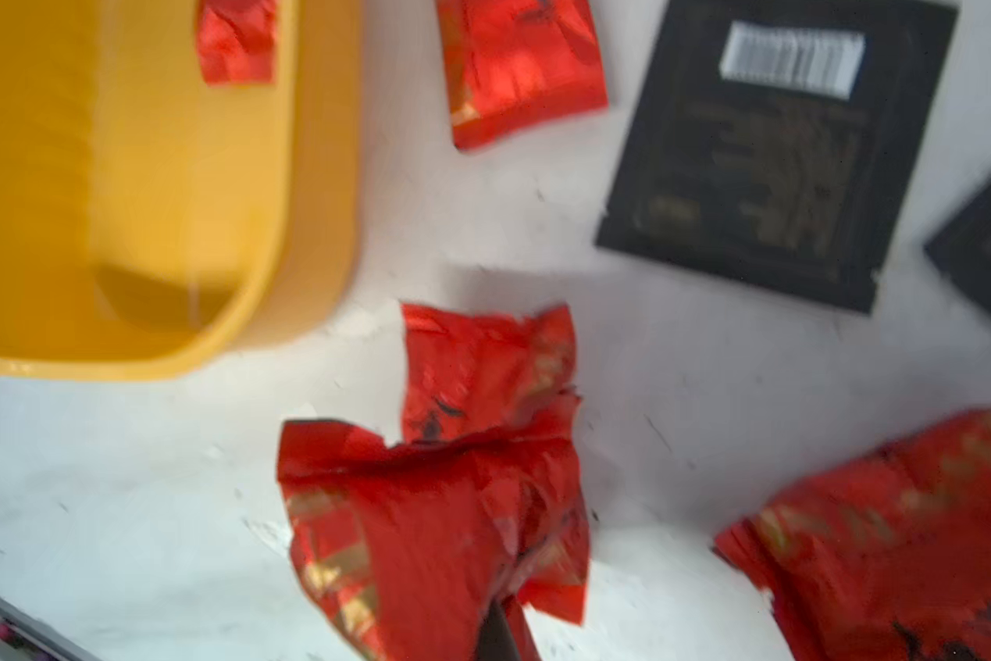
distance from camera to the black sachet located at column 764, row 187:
16.1 centimeters
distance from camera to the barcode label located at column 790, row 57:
16.1 centimeters
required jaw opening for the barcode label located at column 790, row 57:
1.8 centimeters
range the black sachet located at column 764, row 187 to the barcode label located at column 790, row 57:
3.8 centimeters
